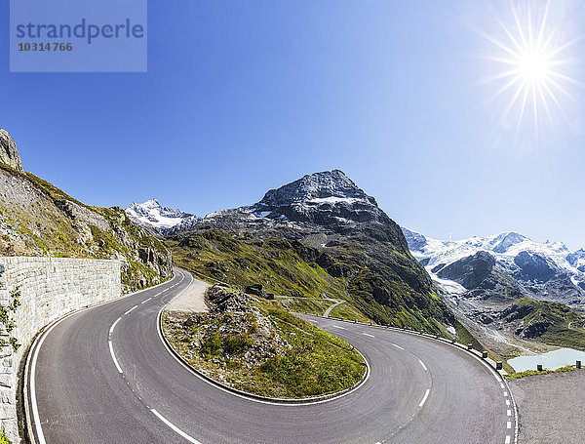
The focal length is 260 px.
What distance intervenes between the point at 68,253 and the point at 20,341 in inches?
942

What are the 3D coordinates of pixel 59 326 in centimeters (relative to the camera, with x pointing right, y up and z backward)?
(-2109, -946, -2402)

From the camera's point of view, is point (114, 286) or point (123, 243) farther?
point (123, 243)

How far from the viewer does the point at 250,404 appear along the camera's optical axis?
1753 centimetres

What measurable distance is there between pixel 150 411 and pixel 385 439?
14.0 m

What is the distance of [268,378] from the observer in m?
21.4

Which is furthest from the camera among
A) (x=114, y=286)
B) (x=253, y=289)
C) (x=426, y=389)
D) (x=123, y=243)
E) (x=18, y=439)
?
(x=253, y=289)

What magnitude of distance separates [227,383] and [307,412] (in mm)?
6136

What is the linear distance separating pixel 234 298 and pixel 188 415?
22374 millimetres

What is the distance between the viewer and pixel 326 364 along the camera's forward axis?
2525cm

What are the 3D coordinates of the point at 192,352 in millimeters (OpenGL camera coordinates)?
(-8876, -11603, -23516)

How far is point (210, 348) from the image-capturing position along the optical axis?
2458 cm

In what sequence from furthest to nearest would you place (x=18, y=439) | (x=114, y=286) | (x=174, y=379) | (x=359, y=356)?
(x=114, y=286) → (x=359, y=356) → (x=174, y=379) → (x=18, y=439)

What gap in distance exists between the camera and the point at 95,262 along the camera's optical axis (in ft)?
116

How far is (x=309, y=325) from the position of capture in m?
40.4

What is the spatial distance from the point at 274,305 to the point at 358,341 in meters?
18.5

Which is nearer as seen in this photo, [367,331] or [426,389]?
[426,389]

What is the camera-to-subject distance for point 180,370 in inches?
784

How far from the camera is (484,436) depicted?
17125 mm

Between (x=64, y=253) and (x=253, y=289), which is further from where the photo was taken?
(x=253, y=289)

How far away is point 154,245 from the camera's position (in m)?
75.1

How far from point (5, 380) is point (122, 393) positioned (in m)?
5.47

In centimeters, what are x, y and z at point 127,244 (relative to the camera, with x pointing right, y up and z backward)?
(-3780, -513, -6056)
